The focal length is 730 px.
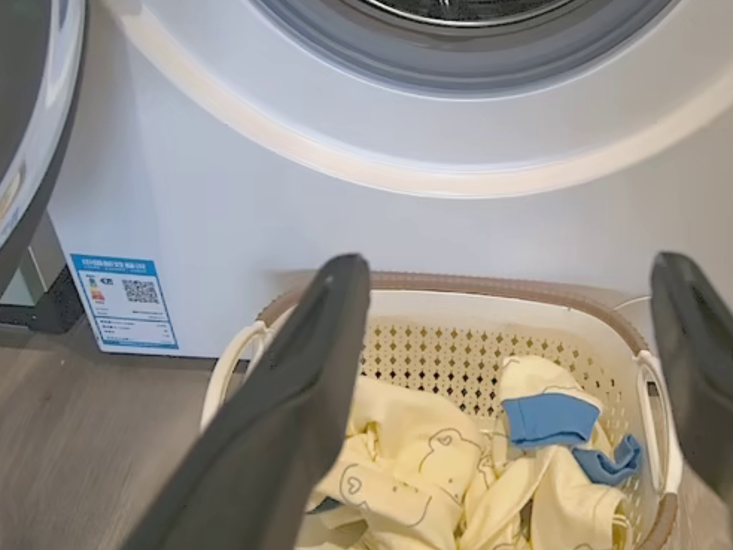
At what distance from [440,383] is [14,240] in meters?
0.35

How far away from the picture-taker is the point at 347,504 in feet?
1.62

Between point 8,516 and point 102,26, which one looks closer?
point 102,26

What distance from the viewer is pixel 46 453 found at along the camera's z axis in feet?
2.27

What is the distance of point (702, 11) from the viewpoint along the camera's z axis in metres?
0.42

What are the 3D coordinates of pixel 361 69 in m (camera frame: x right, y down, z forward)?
(-0.004, -0.139, 0.496)

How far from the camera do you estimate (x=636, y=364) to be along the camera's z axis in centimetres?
52.2

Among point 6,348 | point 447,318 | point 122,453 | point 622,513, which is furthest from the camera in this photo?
point 6,348

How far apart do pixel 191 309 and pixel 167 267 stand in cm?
4.9

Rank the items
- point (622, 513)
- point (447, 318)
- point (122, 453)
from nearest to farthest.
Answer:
1. point (622, 513)
2. point (447, 318)
3. point (122, 453)

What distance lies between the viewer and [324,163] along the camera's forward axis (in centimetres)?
53.5

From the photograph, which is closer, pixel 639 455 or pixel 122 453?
pixel 639 455

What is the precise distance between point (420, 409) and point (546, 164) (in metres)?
0.20

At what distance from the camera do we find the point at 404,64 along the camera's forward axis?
487mm

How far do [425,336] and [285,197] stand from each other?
159mm

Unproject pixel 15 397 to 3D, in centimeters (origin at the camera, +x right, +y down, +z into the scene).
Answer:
(-30.5, 10.5, 73.7)

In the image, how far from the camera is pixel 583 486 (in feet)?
1.60

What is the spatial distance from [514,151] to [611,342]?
16.7cm

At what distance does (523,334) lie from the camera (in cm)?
58.9

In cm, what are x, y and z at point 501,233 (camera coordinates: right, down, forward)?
(10.3, -3.0, 55.3)

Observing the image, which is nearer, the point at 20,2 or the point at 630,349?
the point at 20,2

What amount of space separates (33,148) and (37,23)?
0.165 ft

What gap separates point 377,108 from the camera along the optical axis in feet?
1.68
